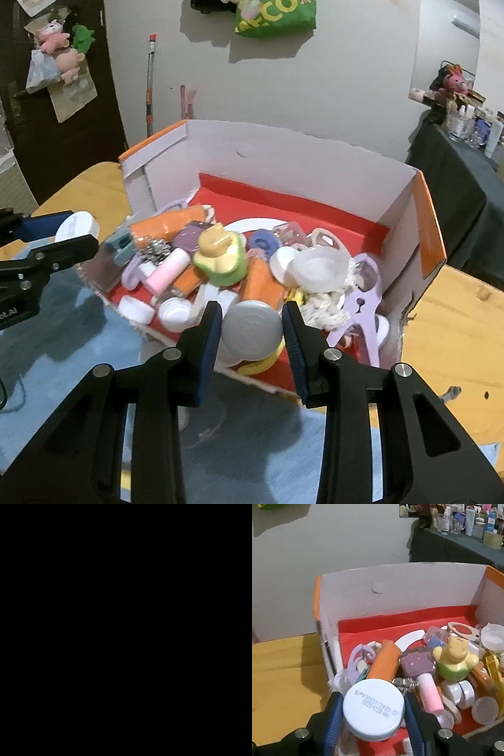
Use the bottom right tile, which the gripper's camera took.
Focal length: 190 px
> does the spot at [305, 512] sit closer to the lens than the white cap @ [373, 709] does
no
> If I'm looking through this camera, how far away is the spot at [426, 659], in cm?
19.0 centimetres
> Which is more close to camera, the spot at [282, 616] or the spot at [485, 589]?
the spot at [485, 589]
